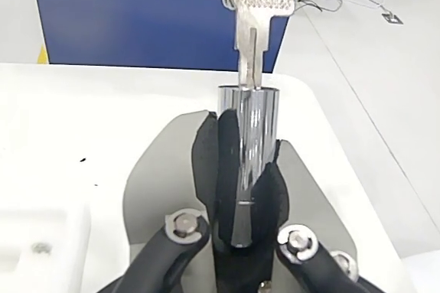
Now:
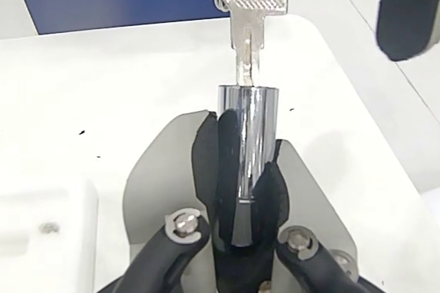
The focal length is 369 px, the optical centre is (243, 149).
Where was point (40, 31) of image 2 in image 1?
[52, 61]
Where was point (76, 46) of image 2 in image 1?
[87, 79]
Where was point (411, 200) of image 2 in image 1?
[390, 260]
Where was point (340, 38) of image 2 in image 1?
[329, 104]
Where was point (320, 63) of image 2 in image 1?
[313, 124]
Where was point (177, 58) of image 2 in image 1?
[181, 102]
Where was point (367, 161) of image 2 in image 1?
[351, 219]
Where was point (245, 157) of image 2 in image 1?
moved
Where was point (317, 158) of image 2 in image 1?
hidden
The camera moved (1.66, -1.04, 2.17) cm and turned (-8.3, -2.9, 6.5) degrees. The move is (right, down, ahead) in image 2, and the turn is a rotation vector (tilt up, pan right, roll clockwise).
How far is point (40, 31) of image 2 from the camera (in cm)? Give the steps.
Same point in image 1: (52, 61)
Lens distortion: too large to triangulate
Depth ~ 59.3 cm
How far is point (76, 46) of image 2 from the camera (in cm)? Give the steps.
Same point in image 1: (87, 79)
Lens distortion: small
With the camera's turn undone = (87, 79) rotated by (8.3, 2.9, -6.5) degrees = (94, 42)
Shift in x = 94 - 76 = 18 px
Pixels from centre = 94 - 243 = -149 px
Depth = (focal length * move right - pixels from centre * move ahead) / shift = (369 * 1.66 - (-149) * 2.17) / 18 = (612.54 - (-323.33)) / 18 = 935.87 / 18 = 52.0 cm
